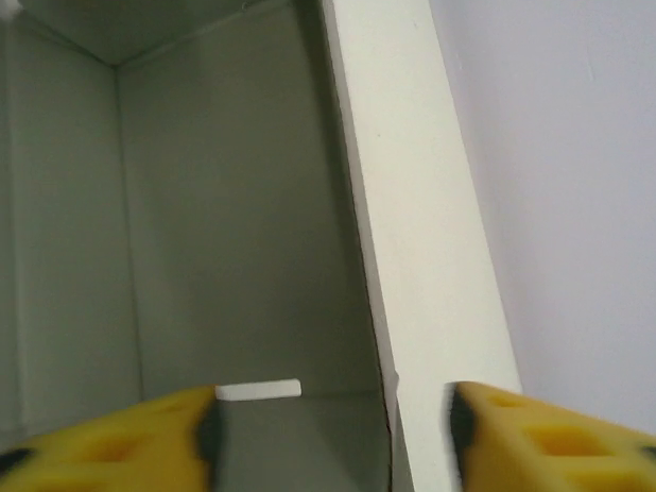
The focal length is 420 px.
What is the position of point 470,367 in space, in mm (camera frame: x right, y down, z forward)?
(146, 124, 422)

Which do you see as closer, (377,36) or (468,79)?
(377,36)

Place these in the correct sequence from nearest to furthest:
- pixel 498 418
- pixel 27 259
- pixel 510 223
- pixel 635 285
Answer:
pixel 498 418 → pixel 27 259 → pixel 635 285 → pixel 510 223

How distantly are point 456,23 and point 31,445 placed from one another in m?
0.49

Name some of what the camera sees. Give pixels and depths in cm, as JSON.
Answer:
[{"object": "pale box wall", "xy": [416, 249], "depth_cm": 36.2}]

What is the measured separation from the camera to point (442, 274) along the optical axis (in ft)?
1.29

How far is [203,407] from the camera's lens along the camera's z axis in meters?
0.08

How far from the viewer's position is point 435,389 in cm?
36.6

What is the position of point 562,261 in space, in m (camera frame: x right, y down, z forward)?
(0.256, 0.017, 0.448)

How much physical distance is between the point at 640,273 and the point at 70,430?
484 mm

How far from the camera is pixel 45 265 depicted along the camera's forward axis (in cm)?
15.5

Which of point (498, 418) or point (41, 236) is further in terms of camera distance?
point (41, 236)

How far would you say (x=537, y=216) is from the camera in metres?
0.45

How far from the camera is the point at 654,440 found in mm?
64

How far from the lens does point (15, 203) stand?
151mm

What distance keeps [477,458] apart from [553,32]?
438 millimetres

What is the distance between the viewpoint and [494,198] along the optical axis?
47.2cm

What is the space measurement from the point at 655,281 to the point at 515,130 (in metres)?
0.20
